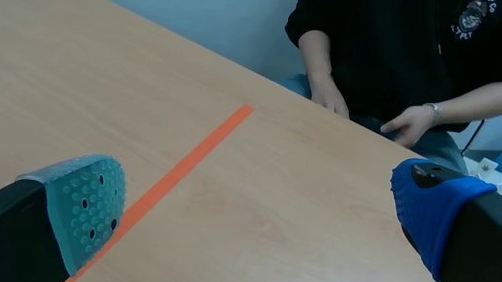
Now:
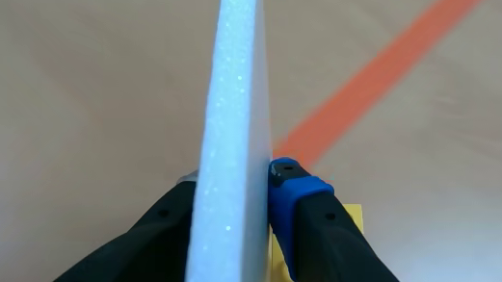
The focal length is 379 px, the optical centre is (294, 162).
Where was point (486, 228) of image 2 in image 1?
[221, 236]
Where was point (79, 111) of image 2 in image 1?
hidden
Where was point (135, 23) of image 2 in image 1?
[40, 160]
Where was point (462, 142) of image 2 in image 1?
[213, 202]
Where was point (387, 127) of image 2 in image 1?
[178, 199]
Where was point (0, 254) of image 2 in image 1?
out of view
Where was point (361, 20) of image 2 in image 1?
[166, 150]
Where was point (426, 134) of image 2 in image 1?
[196, 200]
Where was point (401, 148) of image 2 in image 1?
[184, 207]
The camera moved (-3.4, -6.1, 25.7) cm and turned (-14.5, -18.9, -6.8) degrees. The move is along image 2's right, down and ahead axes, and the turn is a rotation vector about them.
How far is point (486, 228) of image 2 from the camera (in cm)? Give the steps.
In image 1: (221, 236)
Lens distortion: small
Corrected for the turn = (221, 236) rotated by (14.5, 18.9, 6.8) degrees = (345, 137)
Disparity in x = 345 − 486 = -141 px
Pixels from centre = 345 − 294 = 51 px
Depth = (focal length × move right − pixels from centre × move ahead) / disparity = (379 × (-3.4) − 51 × 25.7) / (-141) = (-1288.6 − 1310.7) / (-141) = -2599.3 / (-141) = 18.4 cm
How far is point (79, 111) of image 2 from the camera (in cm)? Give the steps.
In image 1: hidden, so can't triangulate
Depth by eye ≈ 19.8 cm
